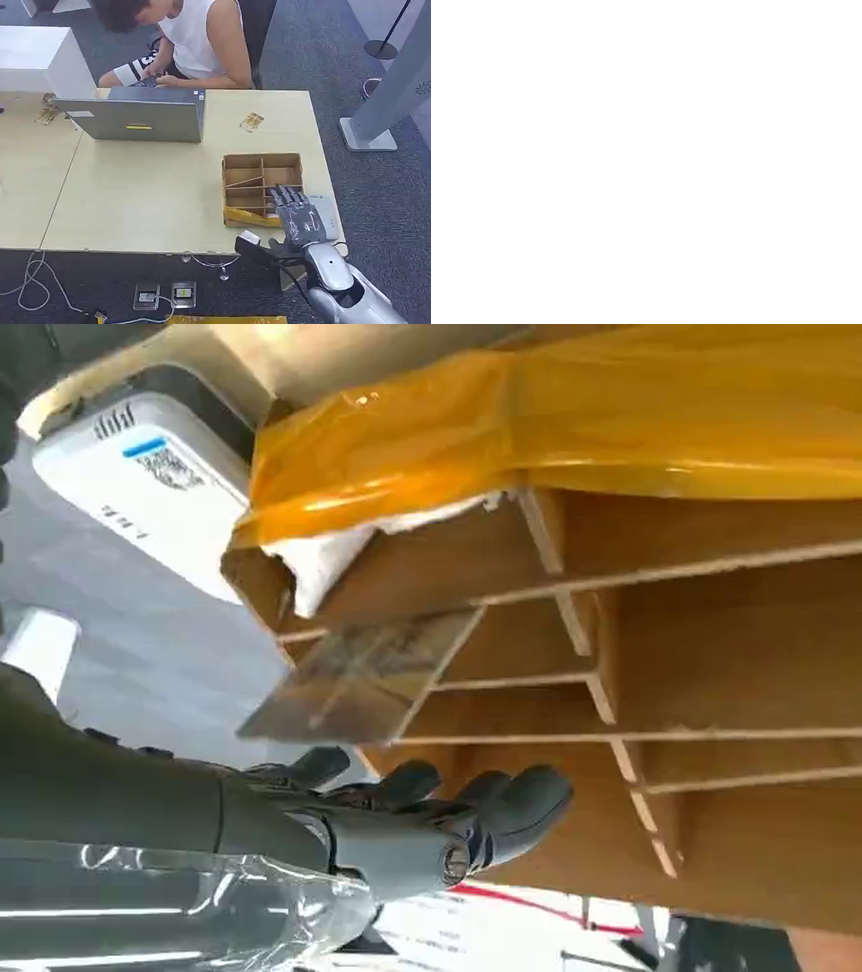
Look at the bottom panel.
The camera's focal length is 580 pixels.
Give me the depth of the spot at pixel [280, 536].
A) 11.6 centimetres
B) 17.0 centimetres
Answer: B
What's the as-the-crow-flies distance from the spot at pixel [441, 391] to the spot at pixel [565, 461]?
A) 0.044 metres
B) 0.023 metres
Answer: A
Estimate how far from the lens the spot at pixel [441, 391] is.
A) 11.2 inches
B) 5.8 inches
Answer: B
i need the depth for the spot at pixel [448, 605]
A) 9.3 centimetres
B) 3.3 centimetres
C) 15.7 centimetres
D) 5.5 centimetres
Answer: C
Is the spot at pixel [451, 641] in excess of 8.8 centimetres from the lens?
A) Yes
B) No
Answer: A
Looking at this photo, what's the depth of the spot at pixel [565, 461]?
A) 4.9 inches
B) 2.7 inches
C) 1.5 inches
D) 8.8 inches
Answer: A
